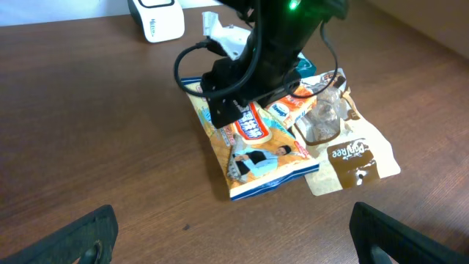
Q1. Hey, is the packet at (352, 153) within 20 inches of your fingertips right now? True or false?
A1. True.

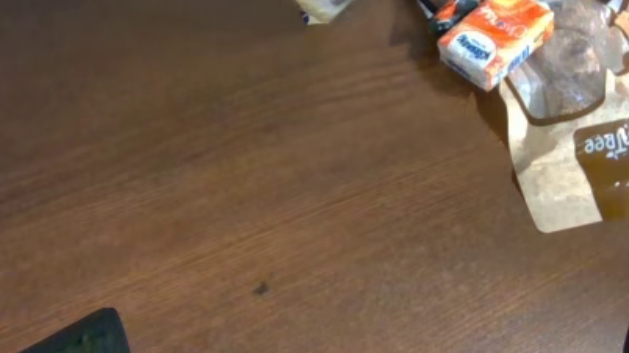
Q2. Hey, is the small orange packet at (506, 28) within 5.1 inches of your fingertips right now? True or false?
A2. False.

